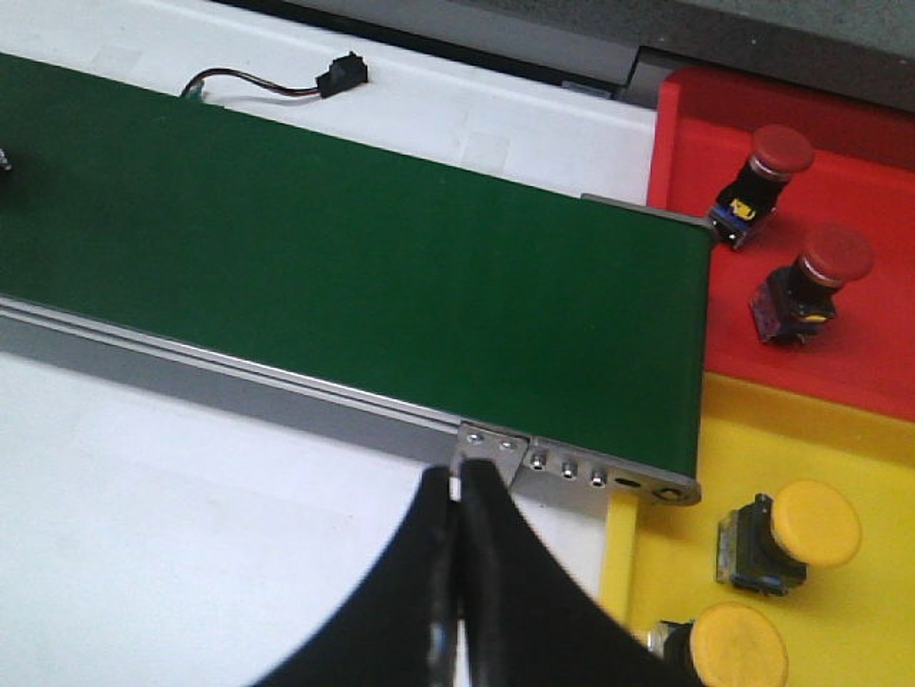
1. Am I, at my fingertips, closer than 20 inches to the yellow tray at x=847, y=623? Answer yes or no.
yes
2. how much do i slide the jaws over and up or down so they're lined up on the yellow button at x=815, y=523
6.0 inches to the right / 4.5 inches down
3. What's the along-axis gap between the gripper tips and the yellow button at x=815, y=523?
6.3 inches
